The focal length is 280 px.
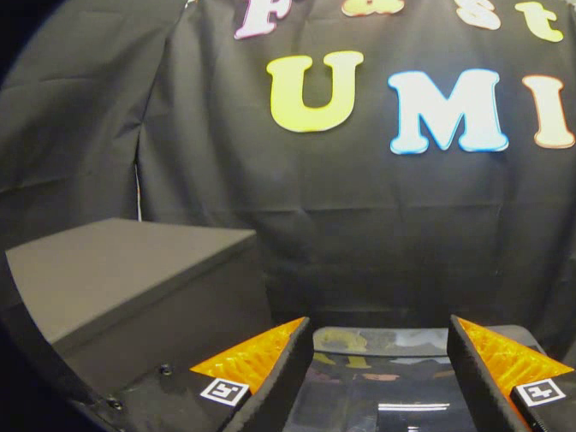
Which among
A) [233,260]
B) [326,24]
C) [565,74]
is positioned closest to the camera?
[233,260]

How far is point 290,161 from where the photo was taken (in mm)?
877

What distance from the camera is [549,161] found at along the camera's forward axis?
1.739 feet

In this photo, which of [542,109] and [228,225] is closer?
[542,109]

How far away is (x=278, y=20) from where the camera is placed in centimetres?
83.0

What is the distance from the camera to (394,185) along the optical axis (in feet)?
2.47

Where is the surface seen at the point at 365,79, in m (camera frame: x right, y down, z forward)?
(0.209, -0.495, 0.760)

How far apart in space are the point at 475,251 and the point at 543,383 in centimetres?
78.3

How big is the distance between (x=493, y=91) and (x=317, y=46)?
0.61 metres

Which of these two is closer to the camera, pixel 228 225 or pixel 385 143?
pixel 385 143

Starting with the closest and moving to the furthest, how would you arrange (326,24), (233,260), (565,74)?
(233,260)
(565,74)
(326,24)

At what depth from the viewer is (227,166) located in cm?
92.5

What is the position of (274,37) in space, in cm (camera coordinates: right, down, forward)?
(-12.2, -74.1, 84.5)

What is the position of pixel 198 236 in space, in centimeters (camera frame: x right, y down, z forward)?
(-12.0, 3.0, 36.0)

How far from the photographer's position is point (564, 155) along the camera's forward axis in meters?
0.50

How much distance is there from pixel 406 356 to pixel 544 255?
2.220 feet

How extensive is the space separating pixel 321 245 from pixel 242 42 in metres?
0.91

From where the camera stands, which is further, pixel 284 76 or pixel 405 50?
pixel 284 76

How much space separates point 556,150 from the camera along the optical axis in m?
0.51

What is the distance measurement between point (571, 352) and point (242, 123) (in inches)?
61.35

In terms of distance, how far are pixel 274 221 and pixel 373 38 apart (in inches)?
30.48

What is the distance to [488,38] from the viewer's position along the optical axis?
21.75 inches

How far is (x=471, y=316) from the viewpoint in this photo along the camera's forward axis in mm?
710
